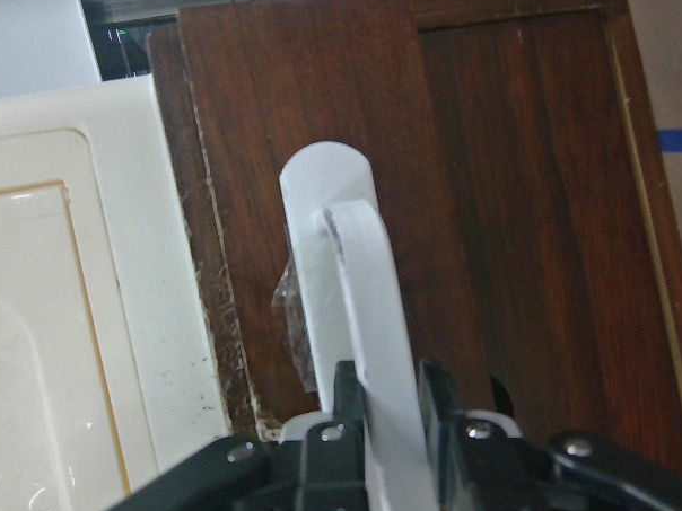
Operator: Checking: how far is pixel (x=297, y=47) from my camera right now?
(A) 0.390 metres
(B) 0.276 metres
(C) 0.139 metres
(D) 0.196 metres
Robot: (D) 0.196 metres
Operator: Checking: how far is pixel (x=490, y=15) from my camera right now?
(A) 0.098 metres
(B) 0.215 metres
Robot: (B) 0.215 metres
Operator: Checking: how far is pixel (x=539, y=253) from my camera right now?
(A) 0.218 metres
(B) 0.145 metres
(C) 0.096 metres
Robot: (A) 0.218 metres
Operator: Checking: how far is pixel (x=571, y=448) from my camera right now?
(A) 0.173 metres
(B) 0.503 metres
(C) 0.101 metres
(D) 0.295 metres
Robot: (C) 0.101 metres
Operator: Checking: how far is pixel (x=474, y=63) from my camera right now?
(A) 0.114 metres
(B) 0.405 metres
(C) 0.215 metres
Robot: (C) 0.215 metres
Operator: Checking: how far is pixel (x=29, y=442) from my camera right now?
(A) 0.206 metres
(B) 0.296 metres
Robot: (A) 0.206 metres
